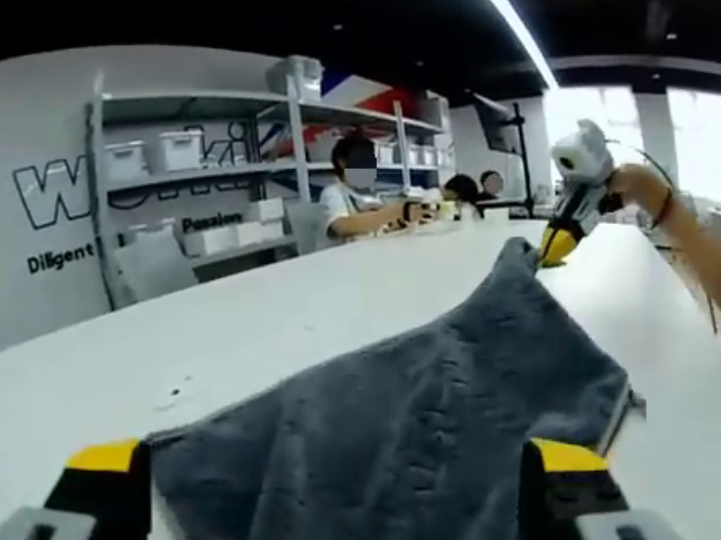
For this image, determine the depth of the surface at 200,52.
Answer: That's 2.31 m.
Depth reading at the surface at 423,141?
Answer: The depth is 4.75 m.
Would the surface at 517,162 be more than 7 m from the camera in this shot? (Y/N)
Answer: N
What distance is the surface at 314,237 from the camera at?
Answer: Its depth is about 1.98 m.
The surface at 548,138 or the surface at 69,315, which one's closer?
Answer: It looks like the surface at 69,315 is nearer.
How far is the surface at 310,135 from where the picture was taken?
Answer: Roughly 3.18 m from the viewpoint.
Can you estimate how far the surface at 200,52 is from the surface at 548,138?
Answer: Best guess: 5.29 m.
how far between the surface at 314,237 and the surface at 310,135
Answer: About 1.67 m apart.
